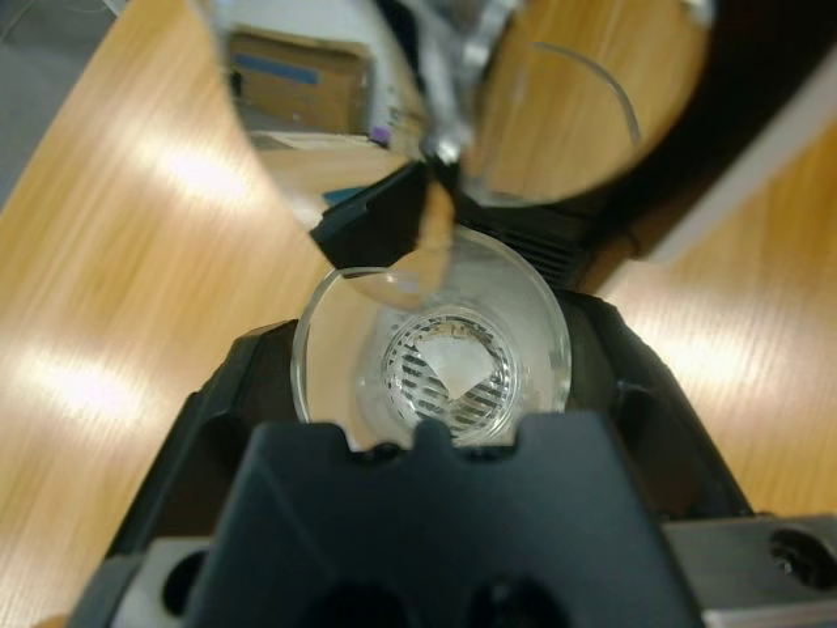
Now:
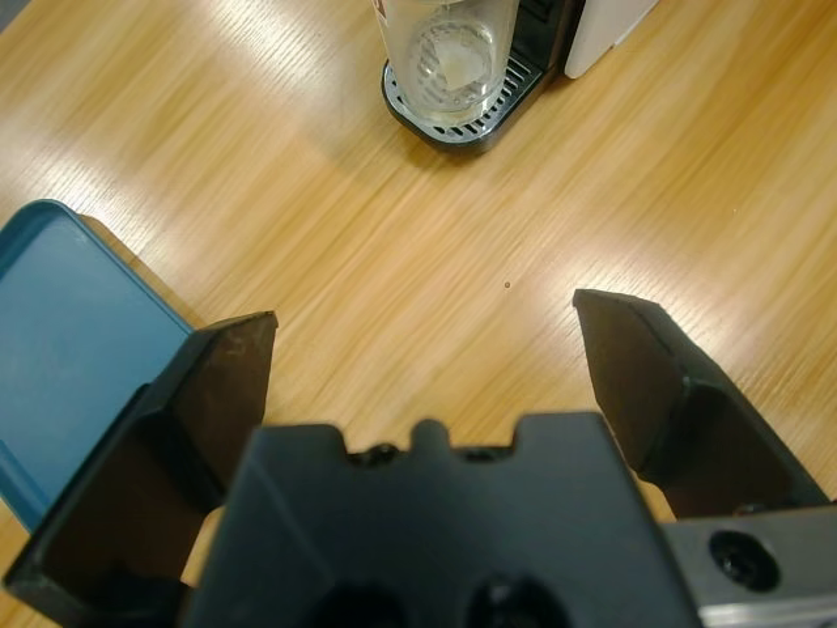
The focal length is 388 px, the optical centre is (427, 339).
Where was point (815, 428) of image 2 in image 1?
out of view
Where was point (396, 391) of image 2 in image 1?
out of view
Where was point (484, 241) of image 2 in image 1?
hidden
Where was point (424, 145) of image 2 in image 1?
hidden
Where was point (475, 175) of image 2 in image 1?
hidden
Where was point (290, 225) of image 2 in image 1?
hidden
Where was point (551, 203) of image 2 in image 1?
hidden
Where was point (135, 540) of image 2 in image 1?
on the gripper
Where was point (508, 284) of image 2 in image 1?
hidden
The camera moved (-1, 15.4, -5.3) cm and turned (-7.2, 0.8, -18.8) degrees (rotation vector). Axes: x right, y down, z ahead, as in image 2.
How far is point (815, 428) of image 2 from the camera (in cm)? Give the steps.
Match in image 1: out of view, so can't triangulate
Estimated depth ≈ 22.2 cm
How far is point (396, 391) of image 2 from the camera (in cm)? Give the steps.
Match in image 1: out of view, so can't triangulate
Estimated depth ≈ 24.7 cm
